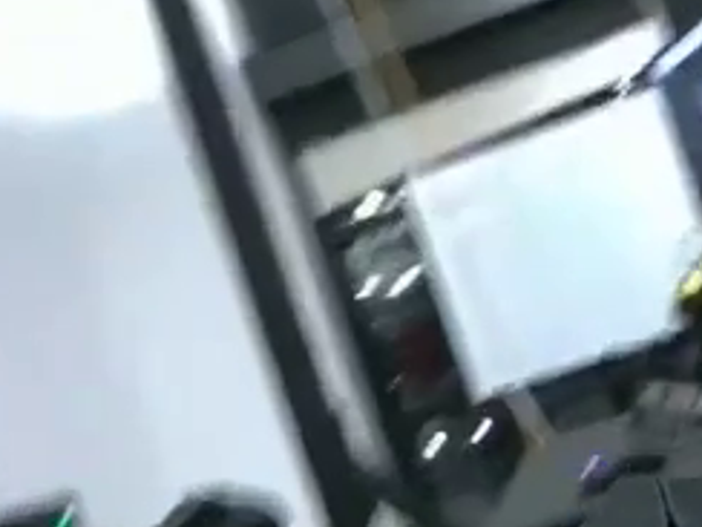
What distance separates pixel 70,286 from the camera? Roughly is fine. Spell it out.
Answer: Two hundred eighty-six centimetres
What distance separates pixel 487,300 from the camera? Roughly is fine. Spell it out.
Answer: Three hundred seventy-two centimetres
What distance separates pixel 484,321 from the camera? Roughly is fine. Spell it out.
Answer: Three hundred seventy-two centimetres
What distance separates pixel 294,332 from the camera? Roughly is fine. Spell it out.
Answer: Eighty-one centimetres
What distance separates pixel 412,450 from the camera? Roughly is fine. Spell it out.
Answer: Three hundred eighty-nine centimetres
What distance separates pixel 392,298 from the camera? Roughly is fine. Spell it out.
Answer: Three hundred ninety-three centimetres
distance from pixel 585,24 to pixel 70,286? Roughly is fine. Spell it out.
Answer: Two hundred thirty-one centimetres
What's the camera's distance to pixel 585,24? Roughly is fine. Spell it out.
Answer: Three hundred ninety-two centimetres
